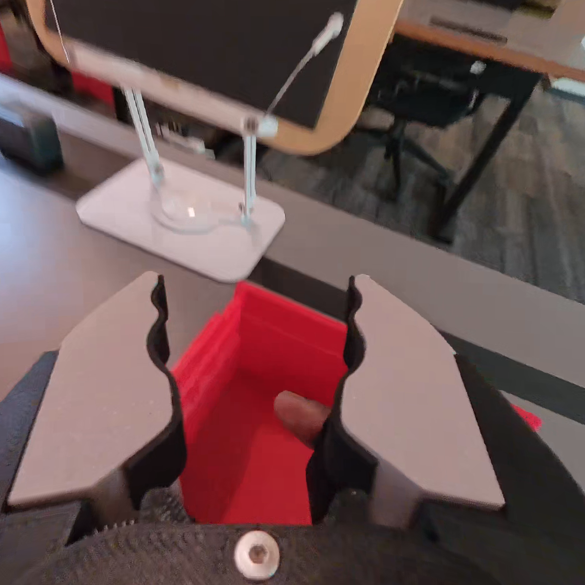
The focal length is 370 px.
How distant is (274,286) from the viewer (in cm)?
41.8

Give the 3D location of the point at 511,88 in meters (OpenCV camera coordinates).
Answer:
(0.724, -0.688, 1.357)

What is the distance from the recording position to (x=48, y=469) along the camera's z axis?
0.195ft

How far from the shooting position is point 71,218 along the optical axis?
0.419m

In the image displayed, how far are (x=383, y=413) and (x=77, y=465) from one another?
0.058 meters

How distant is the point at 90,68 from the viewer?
1.087ft

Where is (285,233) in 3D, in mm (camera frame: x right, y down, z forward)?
(-14, -76, 485)

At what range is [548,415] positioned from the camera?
38.1cm

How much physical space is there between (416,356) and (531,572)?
0.045 meters

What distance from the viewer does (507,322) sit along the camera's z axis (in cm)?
46.1

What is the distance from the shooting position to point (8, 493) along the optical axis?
5.5 cm

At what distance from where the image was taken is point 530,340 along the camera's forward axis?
1.467 ft

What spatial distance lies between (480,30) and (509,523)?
1690mm

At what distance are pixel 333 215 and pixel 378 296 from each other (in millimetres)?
435

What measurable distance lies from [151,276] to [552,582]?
0.368 feet

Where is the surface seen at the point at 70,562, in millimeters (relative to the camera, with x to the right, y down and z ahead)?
(-29, 35, 45)

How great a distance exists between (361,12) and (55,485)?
0.322 m

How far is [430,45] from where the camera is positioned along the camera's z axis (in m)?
1.361
